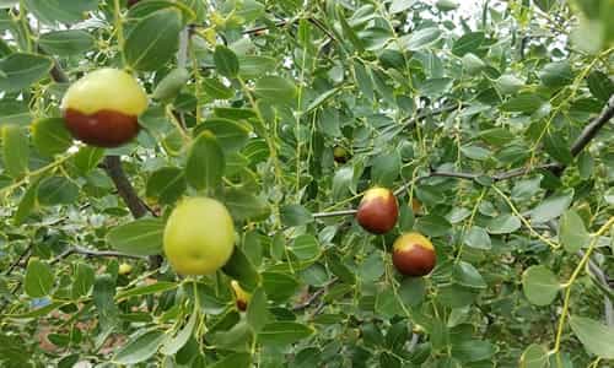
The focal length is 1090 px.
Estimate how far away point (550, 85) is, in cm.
68.9
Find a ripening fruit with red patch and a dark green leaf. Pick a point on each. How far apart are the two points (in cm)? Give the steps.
Ripening fruit with red patch: pixel (104, 108), depth ≈ 46.2 cm
Dark green leaf: pixel (205, 162), depth ≈ 45.1 cm
Gap across the image ≈ 4.9 cm
Depth gap = 46.2 − 45.1 = 1.1 cm
Straight-line distance = √(gap across the image² + depth gap²) = √(4.9² + 1.1²) = 5.0 cm
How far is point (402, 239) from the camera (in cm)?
68.6
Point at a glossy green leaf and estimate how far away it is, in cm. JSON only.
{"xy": [154, 39], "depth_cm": 46.7}
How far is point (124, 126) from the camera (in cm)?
46.8
